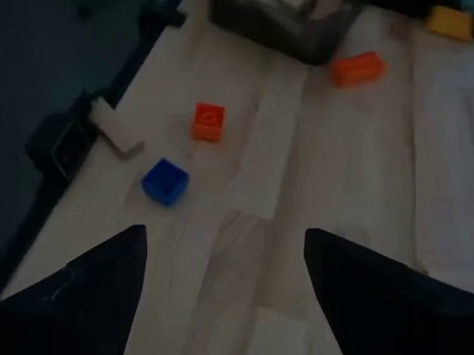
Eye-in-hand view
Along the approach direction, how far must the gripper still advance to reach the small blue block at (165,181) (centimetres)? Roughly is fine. Roughly 18 centimetres.
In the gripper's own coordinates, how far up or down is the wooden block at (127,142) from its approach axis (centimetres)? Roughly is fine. The up/down move of the end effector in its own frame that lines it up with the wooden block at (127,142) is 2 centimetres down.
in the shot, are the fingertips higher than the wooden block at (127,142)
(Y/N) N.
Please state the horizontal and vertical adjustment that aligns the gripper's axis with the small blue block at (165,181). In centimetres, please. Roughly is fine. It's 4 centimetres to the left and 5 centimetres down.
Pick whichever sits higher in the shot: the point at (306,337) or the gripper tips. The gripper tips are higher in the shot.
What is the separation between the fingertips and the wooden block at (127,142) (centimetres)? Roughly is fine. The wooden block at (127,142) is 24 centimetres away.
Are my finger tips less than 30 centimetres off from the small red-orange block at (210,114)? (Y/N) Y
